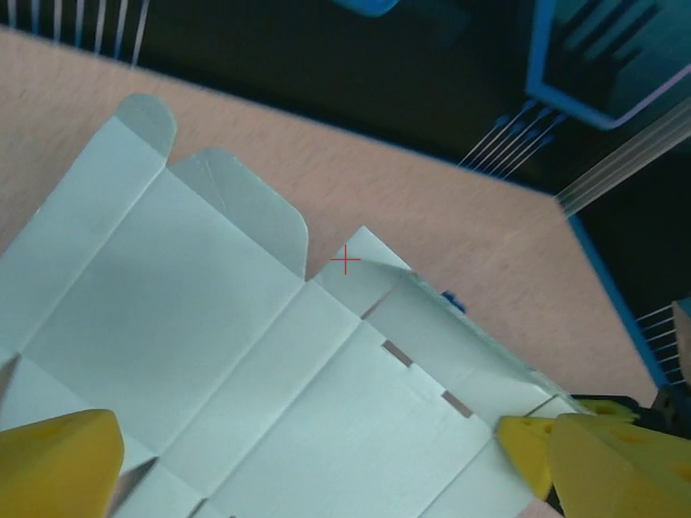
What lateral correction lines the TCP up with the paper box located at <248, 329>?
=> left by 4.8 centimeters
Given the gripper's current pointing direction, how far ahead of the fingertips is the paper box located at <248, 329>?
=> 13.7 centimeters
